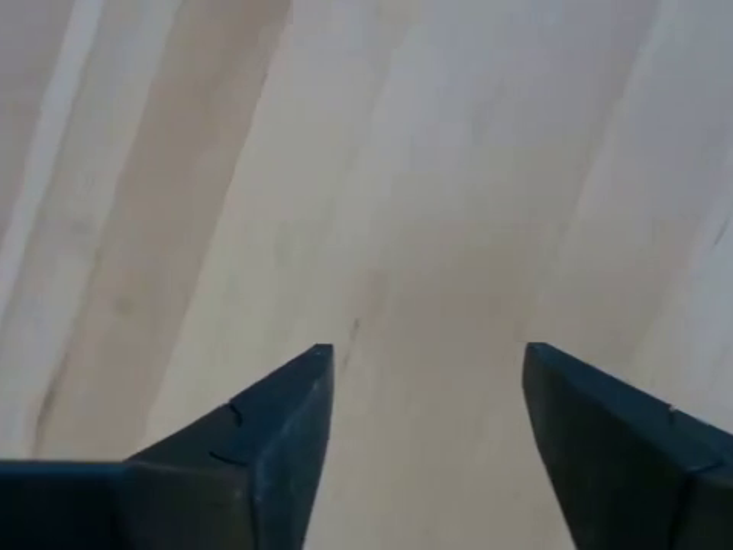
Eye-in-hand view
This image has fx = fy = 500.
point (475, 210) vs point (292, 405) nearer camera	Point (292, 405).
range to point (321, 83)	211 mm.
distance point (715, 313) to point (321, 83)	190 mm.
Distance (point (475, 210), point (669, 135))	84 mm.
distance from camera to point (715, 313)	200 mm.
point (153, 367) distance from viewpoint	222 mm.
